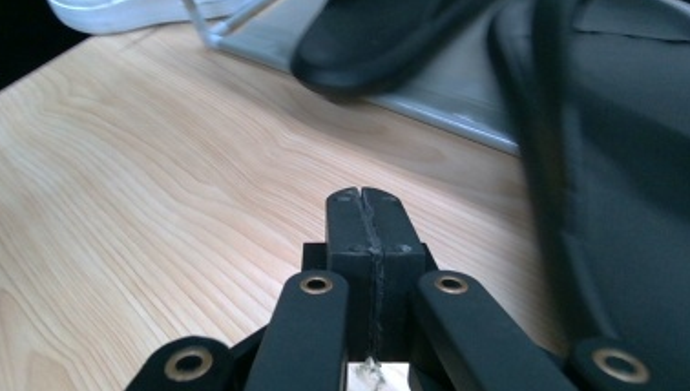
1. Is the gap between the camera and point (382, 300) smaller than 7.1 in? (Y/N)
Y
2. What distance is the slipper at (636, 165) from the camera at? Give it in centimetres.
18.7 cm
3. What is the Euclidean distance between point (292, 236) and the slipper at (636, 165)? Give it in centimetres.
16.8 cm
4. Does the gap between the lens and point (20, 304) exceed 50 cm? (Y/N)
N
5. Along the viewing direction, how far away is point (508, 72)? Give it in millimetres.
226 mm
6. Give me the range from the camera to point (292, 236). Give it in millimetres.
213 mm
